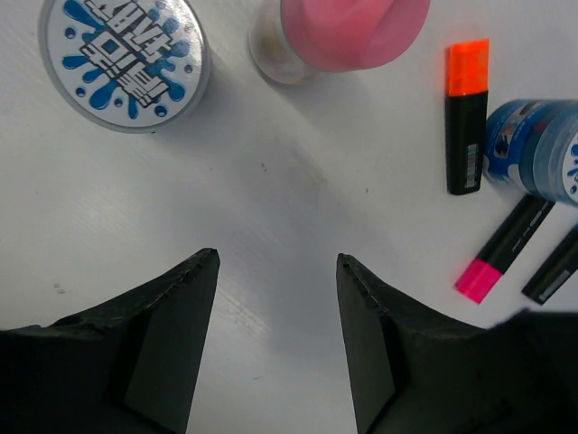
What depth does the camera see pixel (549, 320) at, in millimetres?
Estimated at 34 millimetres.

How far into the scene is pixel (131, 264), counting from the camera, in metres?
Depth: 0.240 metres.

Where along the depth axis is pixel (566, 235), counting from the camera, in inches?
12.3 inches.

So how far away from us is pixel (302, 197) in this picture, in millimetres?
Roughly 249 millimetres.

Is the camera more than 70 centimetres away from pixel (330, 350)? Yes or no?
no

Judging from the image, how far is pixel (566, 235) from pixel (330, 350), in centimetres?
~23.3 centimetres

